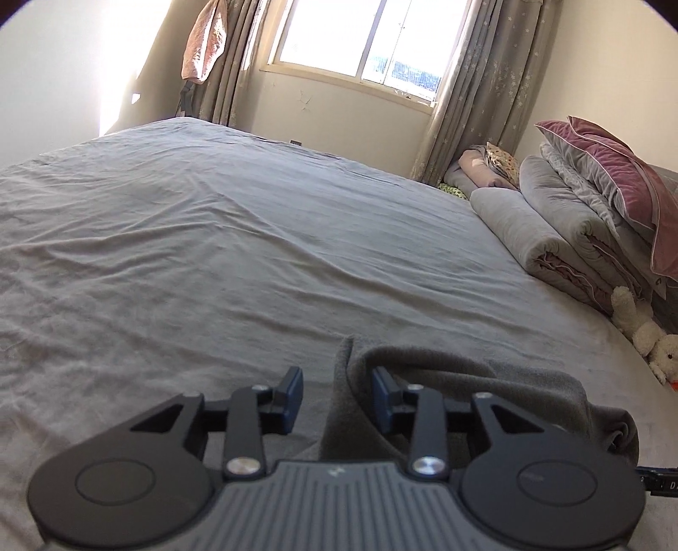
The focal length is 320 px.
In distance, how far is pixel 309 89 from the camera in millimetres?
1980

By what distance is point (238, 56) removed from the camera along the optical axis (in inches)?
66.84

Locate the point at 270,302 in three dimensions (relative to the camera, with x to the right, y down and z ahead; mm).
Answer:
(-68, 4, 318)

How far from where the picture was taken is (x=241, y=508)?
47 millimetres

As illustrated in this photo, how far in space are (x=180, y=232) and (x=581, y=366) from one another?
0.643 m

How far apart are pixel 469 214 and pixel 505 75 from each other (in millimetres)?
1687

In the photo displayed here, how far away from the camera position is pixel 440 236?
0.713 meters

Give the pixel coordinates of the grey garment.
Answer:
(445, 382)

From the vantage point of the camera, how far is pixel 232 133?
1.170 metres

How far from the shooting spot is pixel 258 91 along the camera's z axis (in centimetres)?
198.0

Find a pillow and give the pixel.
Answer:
[619,170]

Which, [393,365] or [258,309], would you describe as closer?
[393,365]

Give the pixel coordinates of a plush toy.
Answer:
(648, 335)

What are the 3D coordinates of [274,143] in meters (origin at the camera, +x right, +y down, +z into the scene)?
(-0.260, -0.649, 1.197)

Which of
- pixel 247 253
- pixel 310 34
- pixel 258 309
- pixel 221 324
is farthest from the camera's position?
pixel 310 34

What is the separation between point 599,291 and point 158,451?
100.6cm

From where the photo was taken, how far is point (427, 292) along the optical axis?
0.439m

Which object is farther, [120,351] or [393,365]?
[120,351]

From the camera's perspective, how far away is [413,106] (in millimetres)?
2009

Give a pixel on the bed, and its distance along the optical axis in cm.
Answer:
(212, 254), 36.1 cm

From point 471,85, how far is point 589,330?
2.061 meters
